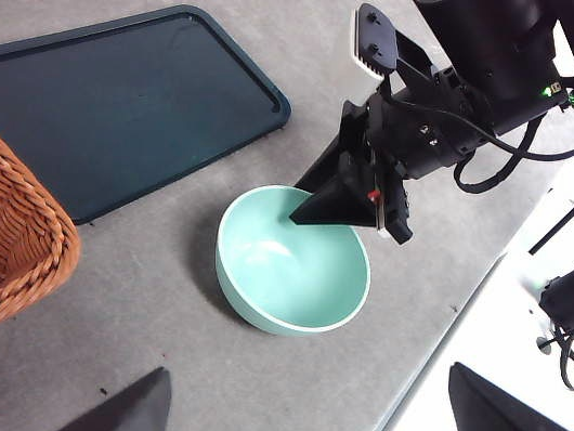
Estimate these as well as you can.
The arm's lateral step to align the jaws with the basket at (17, 240) is 0.175 meters left.
To reach the teal bowl at (297, 281), the hand has to go left.
The move that takes the tool tip to the dark tray at (114, 108), in its own frame, is 0.165 meters left, 0.046 meters up and 0.324 meters forward.
In the gripper's forward direction, the gap from the tips to the basket at (17, 240) measures 0.174 meters.
